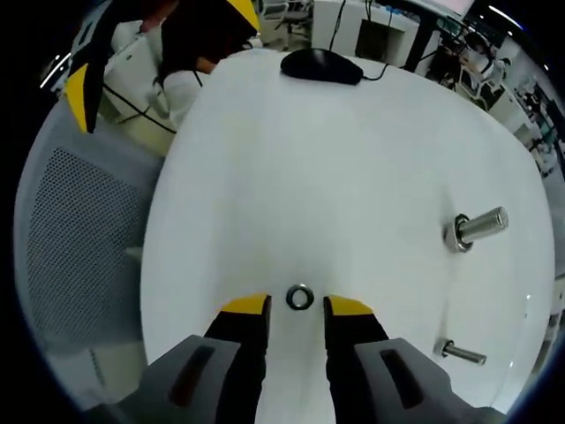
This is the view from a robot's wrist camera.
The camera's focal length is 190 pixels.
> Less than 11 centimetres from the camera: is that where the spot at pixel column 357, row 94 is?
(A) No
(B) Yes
A
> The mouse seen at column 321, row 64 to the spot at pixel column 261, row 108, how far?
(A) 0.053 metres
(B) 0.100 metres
B
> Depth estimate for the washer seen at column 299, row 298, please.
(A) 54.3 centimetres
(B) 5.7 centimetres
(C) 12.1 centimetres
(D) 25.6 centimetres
C
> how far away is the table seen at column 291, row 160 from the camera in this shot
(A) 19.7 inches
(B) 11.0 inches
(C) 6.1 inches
C
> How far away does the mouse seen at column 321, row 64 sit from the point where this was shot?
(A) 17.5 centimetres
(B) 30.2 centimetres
A
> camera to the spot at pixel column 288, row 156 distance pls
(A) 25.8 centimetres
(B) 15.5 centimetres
B
